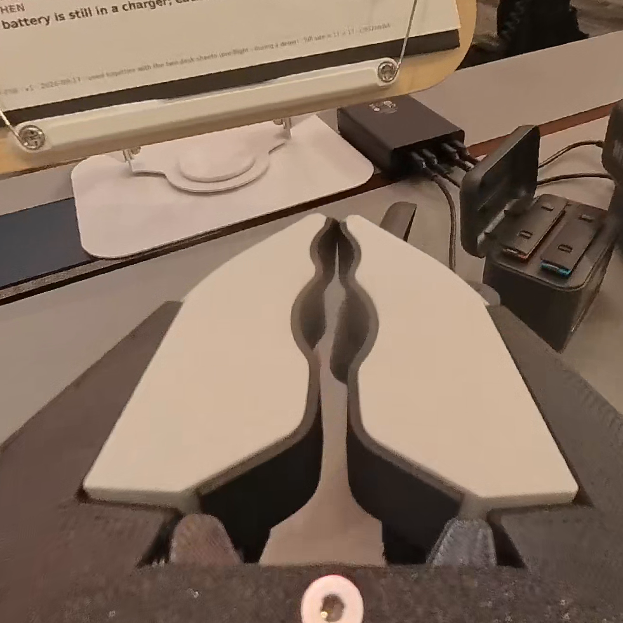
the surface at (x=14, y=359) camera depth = 11.6 in
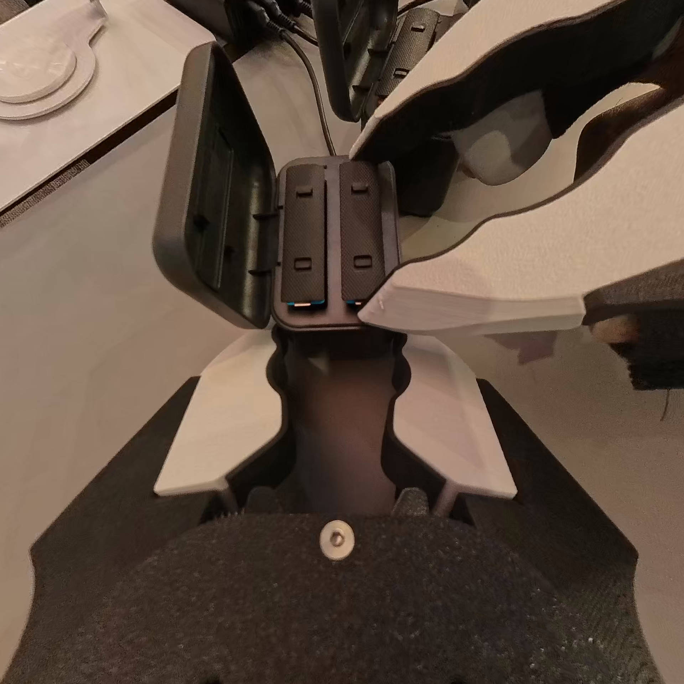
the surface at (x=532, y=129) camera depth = 3.9 in
